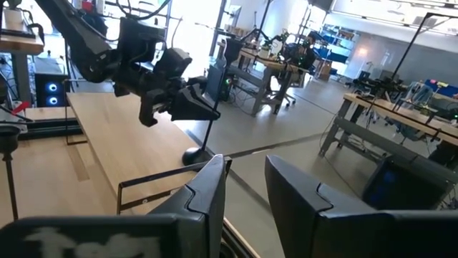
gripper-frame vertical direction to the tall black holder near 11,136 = down
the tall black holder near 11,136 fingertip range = 36 cm
